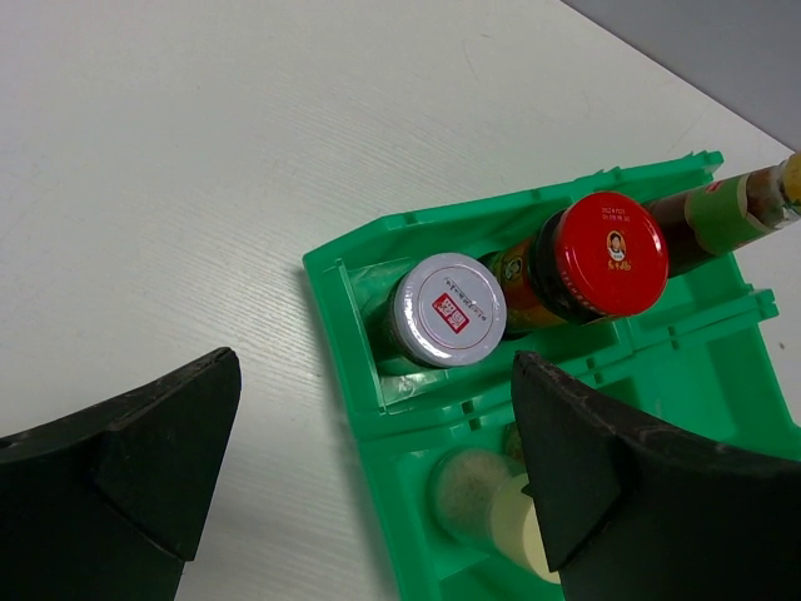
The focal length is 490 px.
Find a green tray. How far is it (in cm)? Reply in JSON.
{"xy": [688, 362], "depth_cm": 42.3}
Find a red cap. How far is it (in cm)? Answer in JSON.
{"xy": [610, 243], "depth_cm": 24.6}
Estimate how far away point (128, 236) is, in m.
0.31
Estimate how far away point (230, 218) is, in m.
0.33
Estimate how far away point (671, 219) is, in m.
0.28
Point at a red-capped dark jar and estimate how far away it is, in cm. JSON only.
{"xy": [593, 263], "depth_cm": 24.1}
